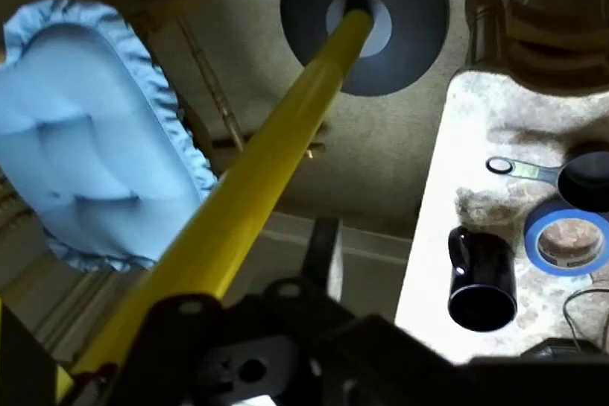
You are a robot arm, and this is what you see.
In this image, is the mug narrower than 20 cm? Answer in JSON. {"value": true}
Along the viewing direction, how far away is the measuring cup (cm)? Answer in JSON. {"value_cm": 62.8}
Report the point-to-point distance between the cushion near column 88, row 150 and the mug near column 484, row 279. Give it in cm. Answer in JSON. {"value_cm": 65.1}
What's your best estimate of how long the mug is (cm)? Answer in JSON. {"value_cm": 12.3}
Which is the more faraway one, the cushion or the mug? Answer in JSON. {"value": "cushion"}
